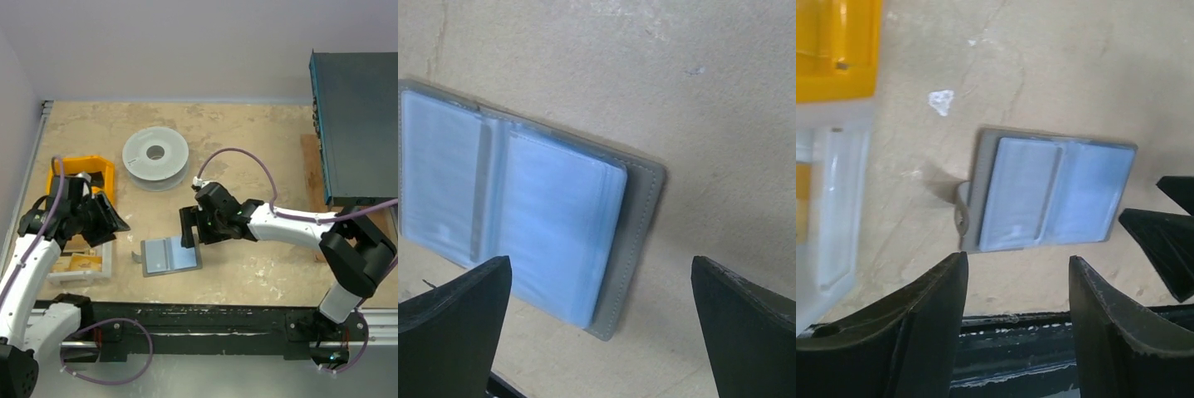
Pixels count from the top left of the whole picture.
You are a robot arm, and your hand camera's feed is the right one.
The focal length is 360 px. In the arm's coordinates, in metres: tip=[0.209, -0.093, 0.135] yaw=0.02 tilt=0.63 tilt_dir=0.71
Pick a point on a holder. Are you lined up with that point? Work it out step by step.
Holder: pixel (1027, 195)
Going straight down, the gripper lands at: (932, 165)
Offset right in the picture ≈ 0.070 m
Offset up in the picture ≈ -0.034 m
Picture right, in the arm's axes = (cos(yaw), sin(yaw)) = (cos(0.02), sin(0.02)) = (1.000, 0.020)
Picture up, in the arm's axes = (-sin(yaw), cos(yaw)) = (-0.020, 1.000)
Move = offset right × picture right + offset up × picture up = 0.070 × (1.000, 0.020) + (-0.034) × (-0.020, 1.000) = (0.071, -0.033) m
Target = tip + move = (0.209, -0.093) + (0.071, -0.033) = (0.280, -0.126) m
Length of the move = √(0.071² + (-0.033)²) = 0.078 m
Lined up (within 0.02 m)? 0.078 ≥ 0.02, so no
